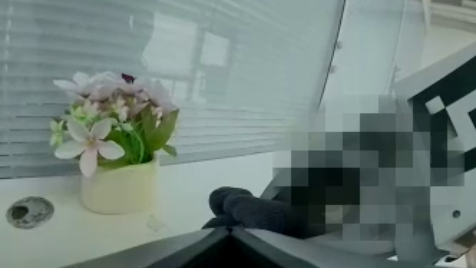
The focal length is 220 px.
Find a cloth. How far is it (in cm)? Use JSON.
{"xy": [251, 208], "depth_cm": 14.1}
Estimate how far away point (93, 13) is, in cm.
30.3
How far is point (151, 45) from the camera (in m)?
0.38
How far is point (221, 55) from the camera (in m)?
0.48
